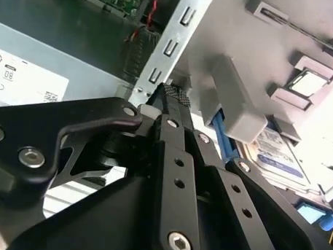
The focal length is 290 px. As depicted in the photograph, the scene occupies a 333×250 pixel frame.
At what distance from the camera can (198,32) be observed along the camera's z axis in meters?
0.34

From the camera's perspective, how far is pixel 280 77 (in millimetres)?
375

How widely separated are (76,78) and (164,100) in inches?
3.58

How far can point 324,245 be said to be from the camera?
92mm

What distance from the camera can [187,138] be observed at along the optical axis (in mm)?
128

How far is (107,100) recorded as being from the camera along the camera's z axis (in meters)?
0.11

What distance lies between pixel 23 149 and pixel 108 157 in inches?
1.59

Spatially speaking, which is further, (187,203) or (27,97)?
(27,97)

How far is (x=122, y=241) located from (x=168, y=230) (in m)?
0.01

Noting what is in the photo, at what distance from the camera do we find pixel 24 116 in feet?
0.27

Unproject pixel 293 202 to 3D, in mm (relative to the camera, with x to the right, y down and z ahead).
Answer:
(122, 75, 287)

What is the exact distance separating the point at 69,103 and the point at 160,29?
0.11 m

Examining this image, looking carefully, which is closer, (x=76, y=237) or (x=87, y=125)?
(x=76, y=237)

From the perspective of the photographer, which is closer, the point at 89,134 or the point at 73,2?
the point at 89,134

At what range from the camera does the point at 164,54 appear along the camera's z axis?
0.19m

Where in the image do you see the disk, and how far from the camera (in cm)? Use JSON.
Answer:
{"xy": [281, 156], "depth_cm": 33.0}

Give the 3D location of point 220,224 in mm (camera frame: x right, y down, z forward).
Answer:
(16, 29, 87)

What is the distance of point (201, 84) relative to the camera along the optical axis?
1.252 feet
